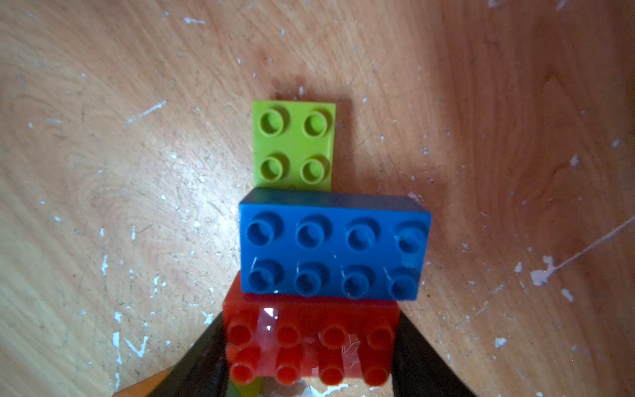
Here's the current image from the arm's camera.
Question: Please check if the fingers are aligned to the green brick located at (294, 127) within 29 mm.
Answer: nope

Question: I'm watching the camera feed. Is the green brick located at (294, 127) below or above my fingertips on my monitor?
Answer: above

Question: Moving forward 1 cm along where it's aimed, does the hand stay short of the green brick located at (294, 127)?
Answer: yep

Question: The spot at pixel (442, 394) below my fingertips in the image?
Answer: yep

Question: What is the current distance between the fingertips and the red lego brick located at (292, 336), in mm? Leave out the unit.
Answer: 22

